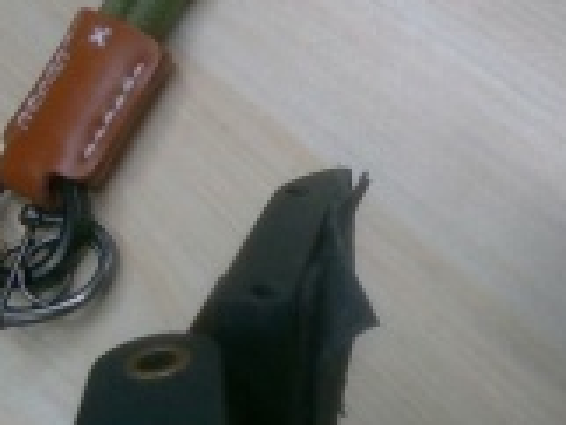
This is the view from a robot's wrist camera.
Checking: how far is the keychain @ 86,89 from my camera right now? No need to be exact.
6 in
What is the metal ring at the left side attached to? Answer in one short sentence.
The metal ring is attached to the end of the leather piece by a dark loop.
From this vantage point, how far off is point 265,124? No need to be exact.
6 in
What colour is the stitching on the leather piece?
White
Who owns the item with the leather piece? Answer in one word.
Unknown
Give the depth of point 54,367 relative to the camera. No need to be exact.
6 in
